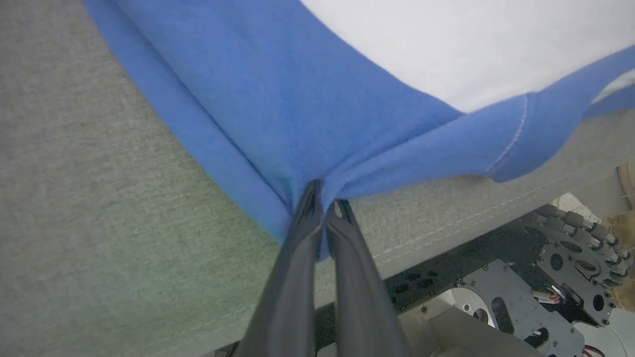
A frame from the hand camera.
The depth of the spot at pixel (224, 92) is 3.9 in.
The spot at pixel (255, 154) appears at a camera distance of 4.1 in.
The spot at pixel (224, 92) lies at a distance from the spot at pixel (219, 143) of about 0.8 in.
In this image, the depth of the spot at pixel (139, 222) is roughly 3.7 in.
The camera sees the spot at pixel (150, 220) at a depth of 3.7 in.
